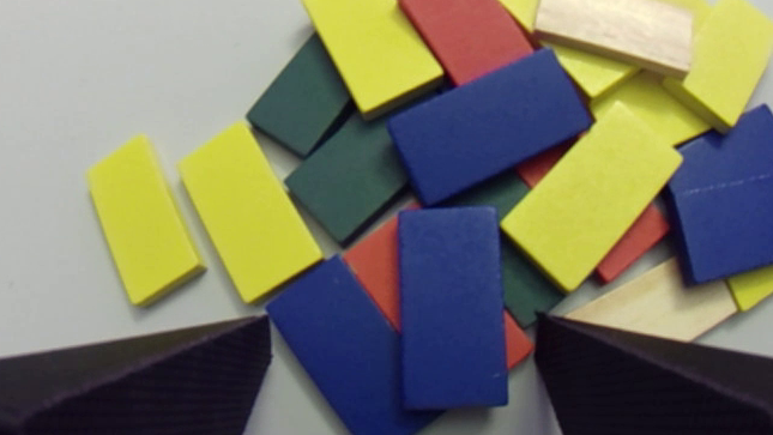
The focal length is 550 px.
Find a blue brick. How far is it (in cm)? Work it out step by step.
Position in the image: (451, 304)
Edge pixels: (446, 209), (456, 408)
Apparent size = √((456 - 446)² + (408 - 209)²) = 199 px
Real size ≈ 4.2 cm
Distance = focal length × real size / apparent size = 550 × 4.2 / 199 = 11.6 cm
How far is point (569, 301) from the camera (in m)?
0.12
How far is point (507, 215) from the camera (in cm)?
11.4
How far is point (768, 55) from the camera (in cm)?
12.0
